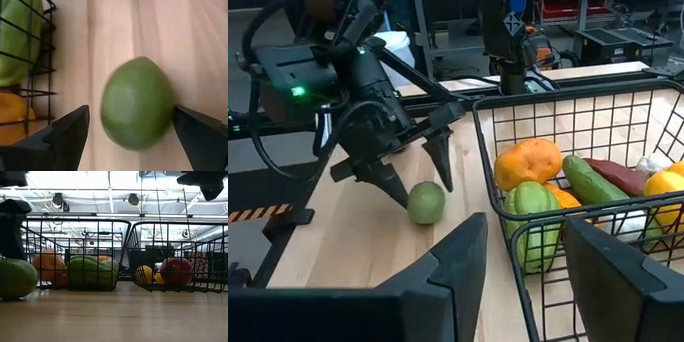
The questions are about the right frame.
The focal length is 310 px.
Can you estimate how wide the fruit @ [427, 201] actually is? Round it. 2 in
